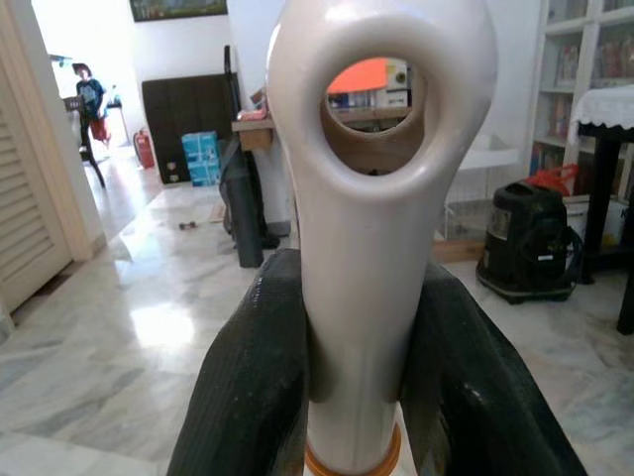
Input: For the spot at pixel <93, 436> and the spot at pixel <320, 372>, which is farther from the camera?
Output: the spot at pixel <93, 436>
Input: For the spot at pixel <388, 309> and the spot at pixel <592, 124>, which is farther from the camera?
Output: the spot at pixel <592, 124>
Input: Need depth of the spot at pixel <372, 371> from the camera. (Unit: inches)
Output: approximately 2.9 inches
Input: In this picture, how far from the camera is the spot at pixel <306, 219>? (Unit: inches)
Output: approximately 2.4 inches
Input: How far are the spot at pixel <93, 436> and the spot at pixel <320, 372> from each other? (Unit: inches)
Output: approximately 47.5 inches
Input: Estimate the distance that separates the spot at pixel <592, 124> and the spot at pixel <306, 219>. (Unit: inches)
Output: approximately 62.0 inches
